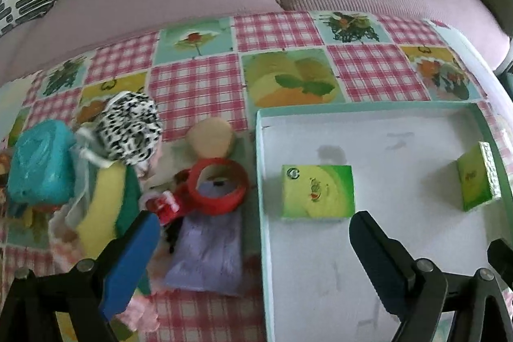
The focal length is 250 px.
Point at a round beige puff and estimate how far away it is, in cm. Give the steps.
Location: (211, 138)
Edge pixels: (185, 139), (234, 136)
Apparent size = √((234 − 185)² + (139 − 136)²) = 49 px
Actual size ≈ 4.9 cm
Depth = focal length × actual size ÷ apparent size = 250 × 4.9 ÷ 49 = 25.0 cm
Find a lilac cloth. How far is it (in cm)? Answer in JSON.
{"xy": [209, 251], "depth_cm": 18.2}
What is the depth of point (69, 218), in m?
0.143
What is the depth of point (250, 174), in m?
0.237
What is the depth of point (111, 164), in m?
0.168
